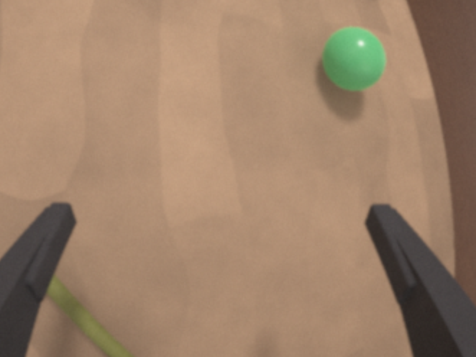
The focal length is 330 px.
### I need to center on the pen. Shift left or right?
left

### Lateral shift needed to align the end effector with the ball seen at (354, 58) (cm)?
right by 7.9 centimeters

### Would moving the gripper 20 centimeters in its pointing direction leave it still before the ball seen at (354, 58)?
no

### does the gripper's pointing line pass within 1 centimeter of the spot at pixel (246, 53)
no

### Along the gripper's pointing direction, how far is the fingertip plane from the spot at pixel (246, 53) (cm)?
12.9 centimeters

